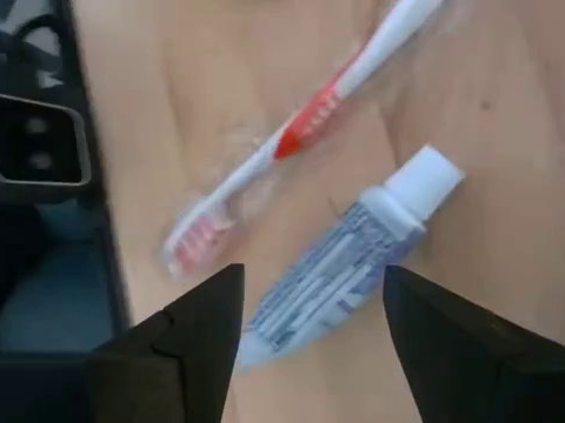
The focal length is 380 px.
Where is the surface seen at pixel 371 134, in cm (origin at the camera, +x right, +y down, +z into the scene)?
(3.1, -2.7, 13.3)

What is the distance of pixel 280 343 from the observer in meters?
0.13

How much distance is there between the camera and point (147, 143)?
0.619 ft

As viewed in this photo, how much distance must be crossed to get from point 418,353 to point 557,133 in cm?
7.3

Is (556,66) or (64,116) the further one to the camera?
(64,116)

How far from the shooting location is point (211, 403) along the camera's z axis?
75 millimetres

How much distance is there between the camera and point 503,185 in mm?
113

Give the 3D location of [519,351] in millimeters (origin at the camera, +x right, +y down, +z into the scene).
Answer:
(38, 23, 60)

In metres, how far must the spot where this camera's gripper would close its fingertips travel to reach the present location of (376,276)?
0.02

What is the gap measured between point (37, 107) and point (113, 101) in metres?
0.04

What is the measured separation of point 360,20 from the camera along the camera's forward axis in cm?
13.4

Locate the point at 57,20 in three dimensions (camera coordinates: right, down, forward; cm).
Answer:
(-13.2, -11.2, 22.3)

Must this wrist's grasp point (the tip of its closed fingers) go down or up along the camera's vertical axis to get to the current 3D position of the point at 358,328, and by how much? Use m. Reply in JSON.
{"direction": "down", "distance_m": 0.023}

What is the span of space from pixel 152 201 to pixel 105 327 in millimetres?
76

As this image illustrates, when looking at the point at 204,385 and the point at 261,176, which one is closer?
the point at 204,385

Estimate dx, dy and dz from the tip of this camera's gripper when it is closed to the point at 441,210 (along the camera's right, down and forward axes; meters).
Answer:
(0.040, -0.019, 0.013)

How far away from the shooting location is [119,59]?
19.9 centimetres

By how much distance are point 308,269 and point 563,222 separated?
2.93 inches

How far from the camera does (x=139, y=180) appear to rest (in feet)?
0.63

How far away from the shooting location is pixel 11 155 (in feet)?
0.57

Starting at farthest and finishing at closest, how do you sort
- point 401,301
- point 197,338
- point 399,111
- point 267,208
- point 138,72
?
1. point 138,72
2. point 267,208
3. point 399,111
4. point 401,301
5. point 197,338

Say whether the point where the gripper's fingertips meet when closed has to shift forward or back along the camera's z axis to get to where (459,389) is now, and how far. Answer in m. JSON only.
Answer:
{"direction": "back", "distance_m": 0.032}

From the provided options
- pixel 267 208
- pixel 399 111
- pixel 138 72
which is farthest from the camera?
pixel 138 72

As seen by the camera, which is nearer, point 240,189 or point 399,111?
point 399,111

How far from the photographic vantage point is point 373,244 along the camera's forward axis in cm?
11.3

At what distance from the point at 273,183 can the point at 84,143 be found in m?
0.12

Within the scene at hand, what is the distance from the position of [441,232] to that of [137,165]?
146mm
